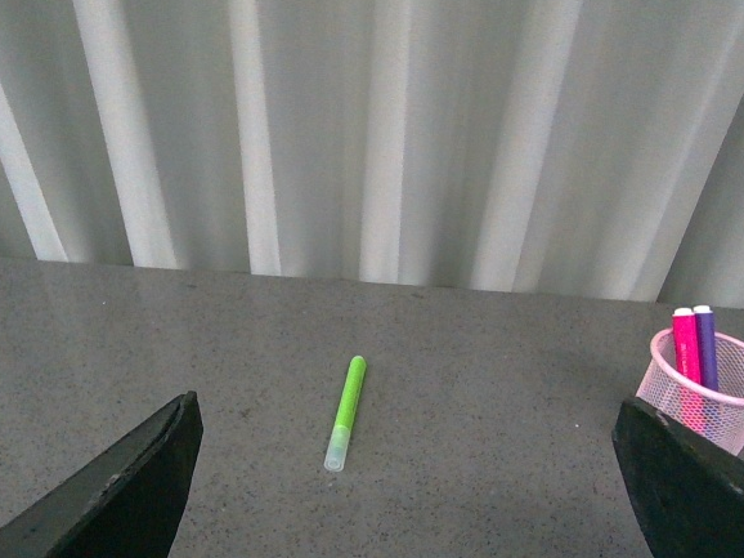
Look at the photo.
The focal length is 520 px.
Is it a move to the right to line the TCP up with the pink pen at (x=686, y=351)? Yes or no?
Yes
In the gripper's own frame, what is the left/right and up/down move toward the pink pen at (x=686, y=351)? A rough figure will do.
0.24 m right, 0.15 m down
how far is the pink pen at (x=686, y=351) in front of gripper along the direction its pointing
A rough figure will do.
0.24 m
